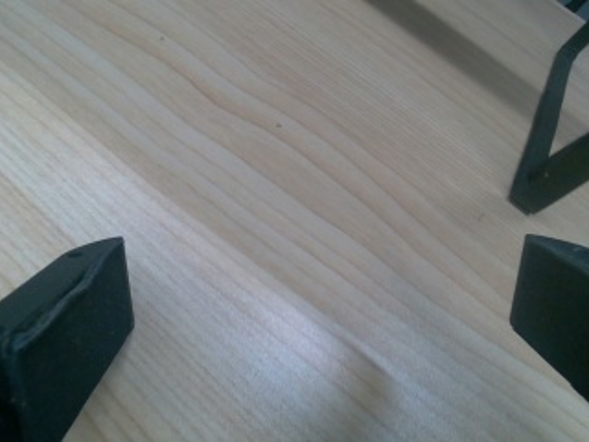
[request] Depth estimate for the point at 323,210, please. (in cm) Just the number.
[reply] 15.9
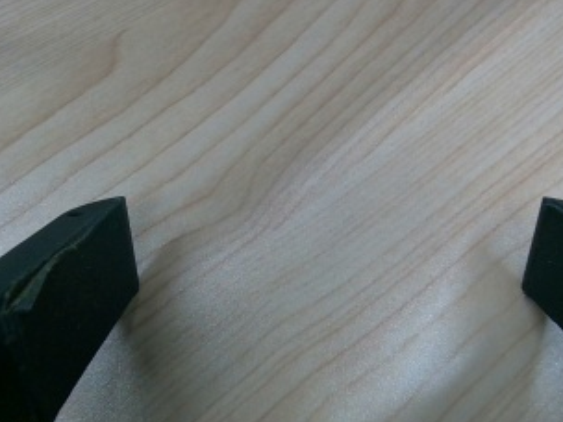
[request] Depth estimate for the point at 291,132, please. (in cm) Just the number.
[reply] 12.6
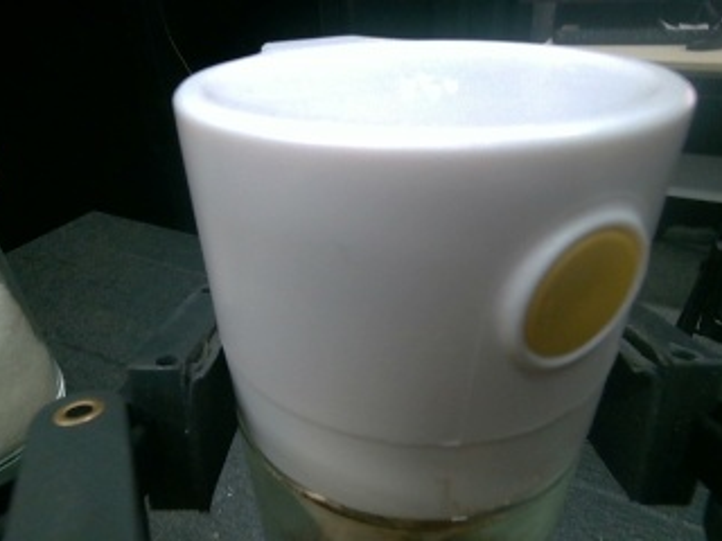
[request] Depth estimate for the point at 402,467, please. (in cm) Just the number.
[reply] 6.2
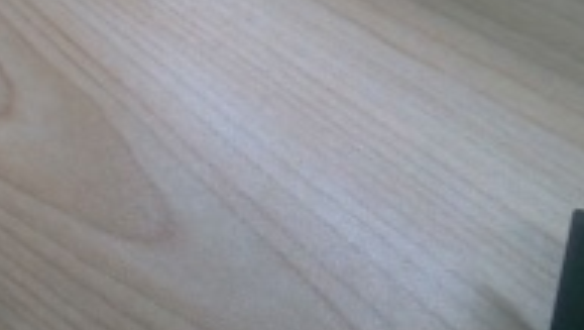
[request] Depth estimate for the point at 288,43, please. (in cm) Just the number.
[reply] 15.4
